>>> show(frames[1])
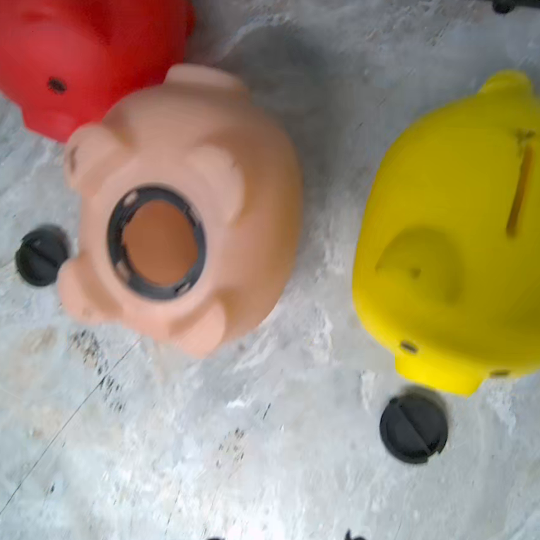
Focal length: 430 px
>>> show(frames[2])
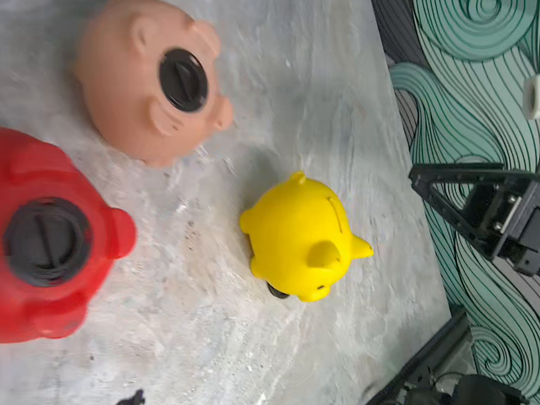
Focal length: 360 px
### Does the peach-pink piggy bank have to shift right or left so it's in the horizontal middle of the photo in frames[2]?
Right.

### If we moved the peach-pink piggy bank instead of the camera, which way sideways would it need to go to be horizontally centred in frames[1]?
Right.

